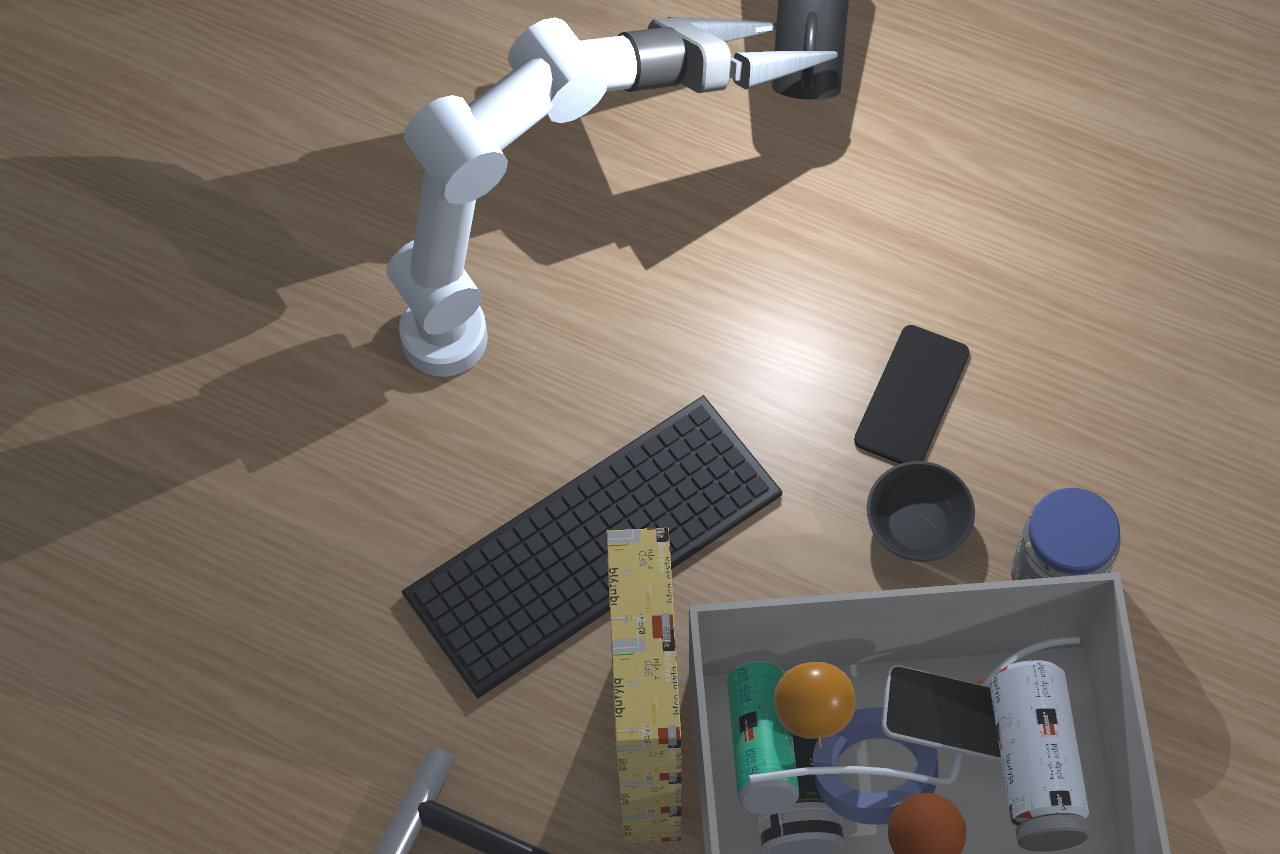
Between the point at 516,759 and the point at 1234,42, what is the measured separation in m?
1.100

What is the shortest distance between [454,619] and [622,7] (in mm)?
738

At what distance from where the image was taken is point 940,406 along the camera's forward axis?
7.423 ft

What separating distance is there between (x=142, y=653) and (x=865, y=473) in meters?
0.719

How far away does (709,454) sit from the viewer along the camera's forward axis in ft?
7.329

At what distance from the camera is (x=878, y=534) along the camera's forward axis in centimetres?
219.0

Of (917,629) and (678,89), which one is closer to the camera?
(917,629)

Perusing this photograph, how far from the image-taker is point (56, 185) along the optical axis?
2404mm

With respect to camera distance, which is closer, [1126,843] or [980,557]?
[1126,843]

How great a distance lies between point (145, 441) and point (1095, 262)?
980 millimetres

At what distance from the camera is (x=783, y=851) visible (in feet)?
6.677

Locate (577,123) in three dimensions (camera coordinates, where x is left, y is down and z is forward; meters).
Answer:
(0.067, -0.323, 2.427)

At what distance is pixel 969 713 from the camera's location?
199.7 centimetres

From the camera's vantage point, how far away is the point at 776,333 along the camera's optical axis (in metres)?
2.311

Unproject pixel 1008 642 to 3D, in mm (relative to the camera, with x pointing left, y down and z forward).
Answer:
(-344, 201, 2128)

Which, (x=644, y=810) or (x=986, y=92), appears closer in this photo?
(x=644, y=810)

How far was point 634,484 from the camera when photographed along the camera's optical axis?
222.1 cm
